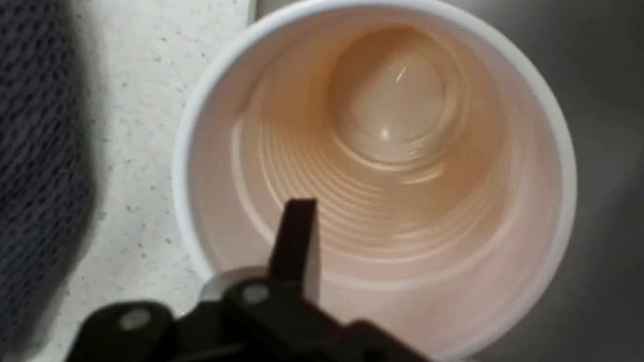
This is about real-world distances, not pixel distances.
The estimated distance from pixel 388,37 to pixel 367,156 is 4.5 cm.
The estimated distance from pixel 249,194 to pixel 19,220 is 11.4 cm.
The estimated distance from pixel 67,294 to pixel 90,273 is 1.5 cm.
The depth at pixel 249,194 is 20.6 cm.
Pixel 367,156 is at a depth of 25.6 cm.
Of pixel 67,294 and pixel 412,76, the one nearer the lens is pixel 412,76.
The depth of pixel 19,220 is 27.1 cm.
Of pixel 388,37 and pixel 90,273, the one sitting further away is pixel 90,273.
